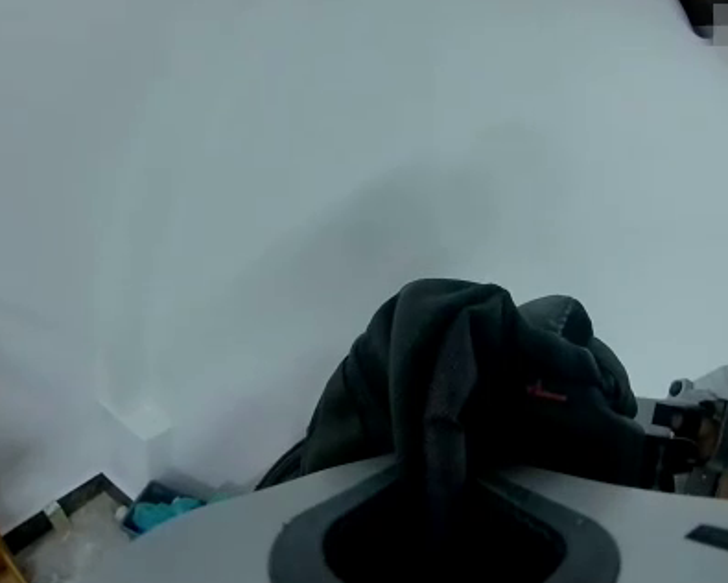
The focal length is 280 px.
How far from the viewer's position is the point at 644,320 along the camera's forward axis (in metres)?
0.447

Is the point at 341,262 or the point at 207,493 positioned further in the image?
the point at 207,493

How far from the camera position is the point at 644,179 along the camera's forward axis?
17.04 inches

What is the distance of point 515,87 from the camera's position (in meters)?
0.494

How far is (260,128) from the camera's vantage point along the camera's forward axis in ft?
1.972

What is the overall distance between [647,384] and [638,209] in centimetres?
45.4

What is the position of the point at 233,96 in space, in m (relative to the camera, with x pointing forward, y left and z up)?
(0.606, 0.333, 0.461)

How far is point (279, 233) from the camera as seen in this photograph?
0.607m

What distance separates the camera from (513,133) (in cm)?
50.3

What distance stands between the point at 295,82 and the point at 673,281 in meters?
1.034

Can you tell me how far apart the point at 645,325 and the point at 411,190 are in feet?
2.119

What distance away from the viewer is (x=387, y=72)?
0.546m

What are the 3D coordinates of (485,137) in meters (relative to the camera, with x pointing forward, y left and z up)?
(0.516, -0.240, 0.335)

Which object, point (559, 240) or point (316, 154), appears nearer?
point (559, 240)

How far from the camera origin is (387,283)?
0.571 meters

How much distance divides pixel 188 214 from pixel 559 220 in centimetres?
83.9

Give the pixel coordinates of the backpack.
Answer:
(478, 379)
